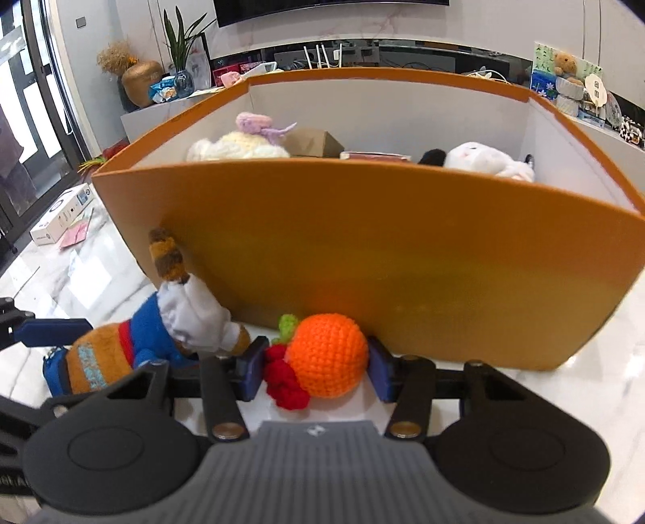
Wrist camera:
Checking: how far is point (404, 77) from my camera right now? Answer: Approximately 0.232 meters.
What depth does the camera see point (525, 348) at? Answer: Roughly 0.132 meters from the viewpoint.
What's the distance from my viewpoint to point (306, 45)? Answer: Depth: 1.254 meters.
Distance of point (431, 396) from the lens? Answer: Maybe 0.071 meters.
How do point (303, 379) and point (115, 88) compare, which is closer to the camera? Answer: Point (303, 379), I think.
Guess how far point (325, 280) is from the lens. Answer: 0.136 meters, roughly.
